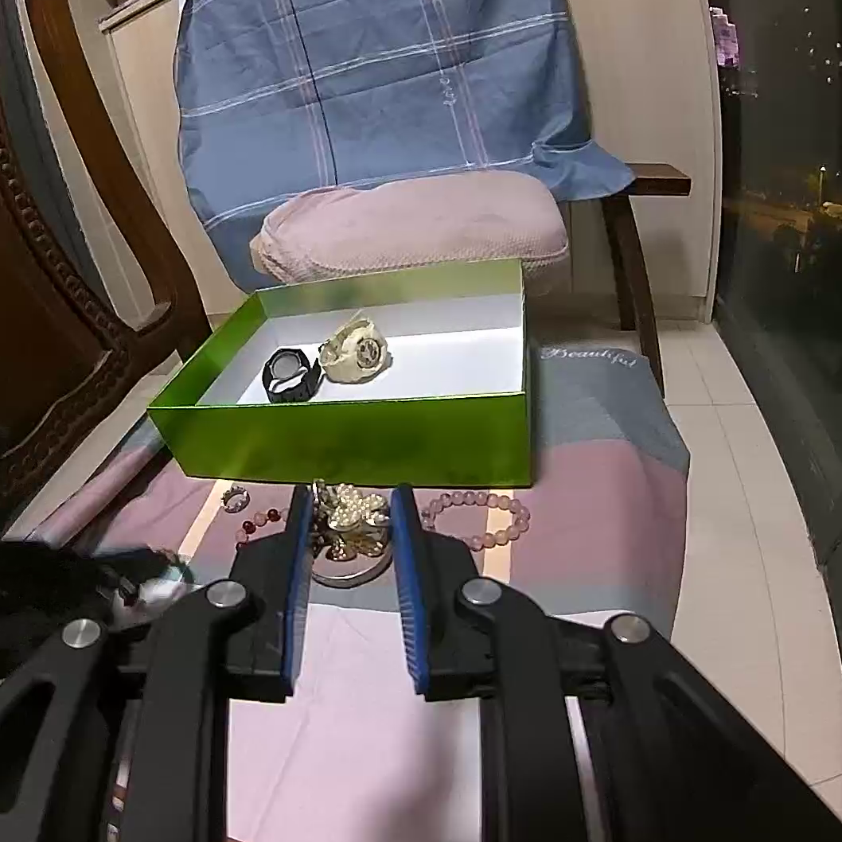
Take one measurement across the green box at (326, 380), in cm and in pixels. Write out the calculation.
True span ≈ 29.4 cm
Edges: (165, 386), (526, 373)
Span in pixels = √((526 - 165)² + (386 - 373)²) = 361 px
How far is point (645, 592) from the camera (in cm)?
20.5
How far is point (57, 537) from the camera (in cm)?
30.0
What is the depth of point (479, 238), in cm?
46.3
